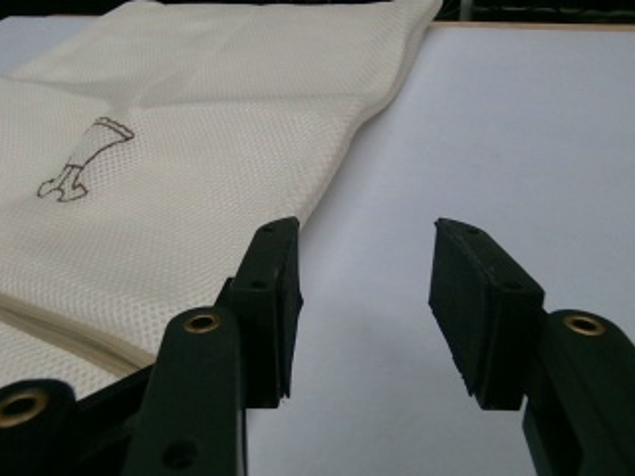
The range from the camera to the point at (340, 447) is 16.4 centimeters.
Between the point at (227, 30) and the point at (429, 84), the distance is 22.3 centimeters.
From the viewpoint of this photo, the point at (449, 401) is 16.8 centimeters away.
The point at (449, 401) and the point at (514, 211) sit about 11.1 centimeters from each other.
The actual distance between the point at (330, 262) and the point at (114, 356) is close to 11.2 centimeters.
The camera sees the point at (429, 84) at a depth of 31.4 centimeters.
The image puts the point at (227, 30) at a depth of 42.5 centimeters.
